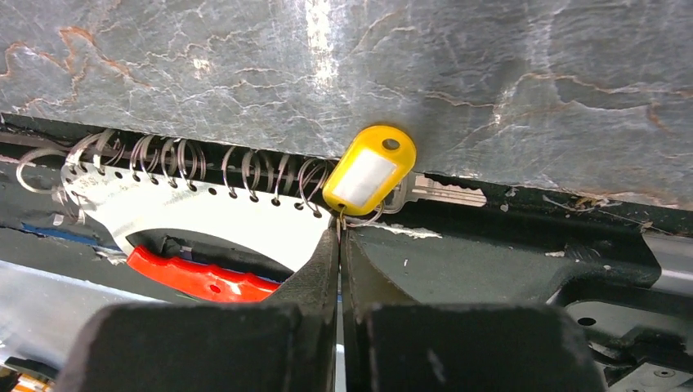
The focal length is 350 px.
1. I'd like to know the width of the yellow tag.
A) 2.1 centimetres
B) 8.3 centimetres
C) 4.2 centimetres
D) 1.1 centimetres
A) 2.1 centimetres
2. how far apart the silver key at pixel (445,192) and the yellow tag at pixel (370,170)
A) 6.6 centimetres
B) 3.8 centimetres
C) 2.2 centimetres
B) 3.8 centimetres
